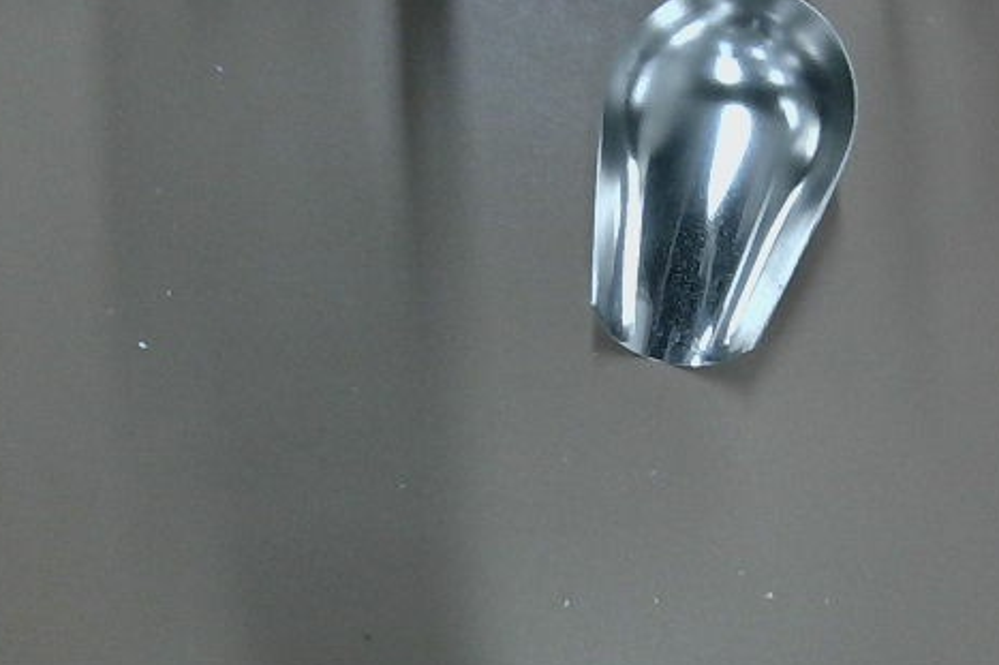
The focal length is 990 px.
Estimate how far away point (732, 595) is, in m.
0.40
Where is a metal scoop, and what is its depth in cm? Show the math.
Location: (730, 107)
Endpoints: (610, 80), (850, 134)
Size in pixels = √((850 - 610)² + (134 - 80)²) = 246 px
Physical size ≈ 9.5 cm
Depth = focal length · physical size / size in pixels = 990 · 9.5 / 246 = 38.2 cm
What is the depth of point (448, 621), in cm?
39.5
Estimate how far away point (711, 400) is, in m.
0.41
